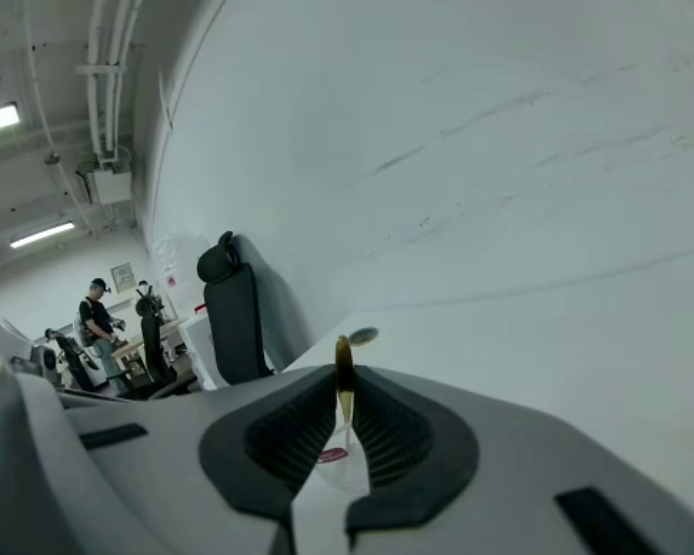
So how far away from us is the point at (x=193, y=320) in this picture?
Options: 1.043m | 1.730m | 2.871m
1.043m
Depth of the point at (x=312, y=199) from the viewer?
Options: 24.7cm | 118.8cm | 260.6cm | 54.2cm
54.2cm
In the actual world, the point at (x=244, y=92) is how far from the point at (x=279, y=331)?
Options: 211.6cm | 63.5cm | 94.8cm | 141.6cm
94.8cm
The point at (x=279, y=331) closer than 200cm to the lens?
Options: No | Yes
Yes
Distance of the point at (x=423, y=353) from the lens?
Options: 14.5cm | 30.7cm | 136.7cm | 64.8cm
30.7cm
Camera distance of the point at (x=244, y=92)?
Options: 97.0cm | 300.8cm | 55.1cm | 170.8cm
55.1cm
